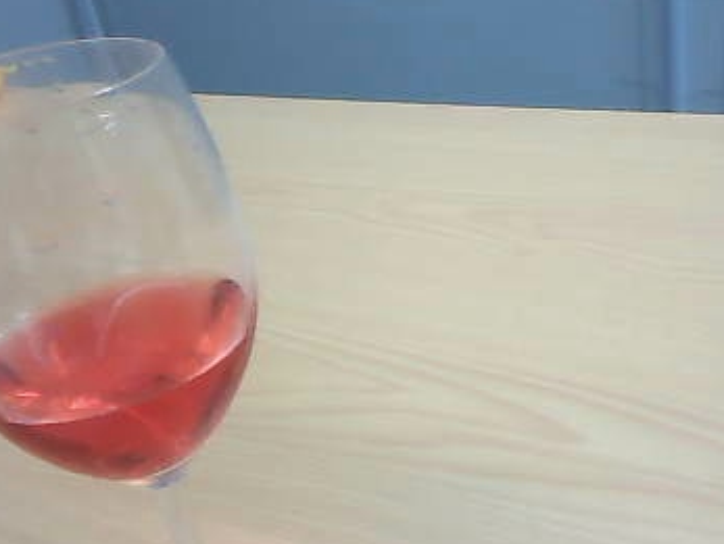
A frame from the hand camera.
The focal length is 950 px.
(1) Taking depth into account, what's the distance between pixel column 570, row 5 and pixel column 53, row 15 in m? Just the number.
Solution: 1.36
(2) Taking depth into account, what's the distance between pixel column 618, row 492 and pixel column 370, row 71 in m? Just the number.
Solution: 1.96
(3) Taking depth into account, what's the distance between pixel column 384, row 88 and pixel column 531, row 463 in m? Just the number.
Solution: 1.93
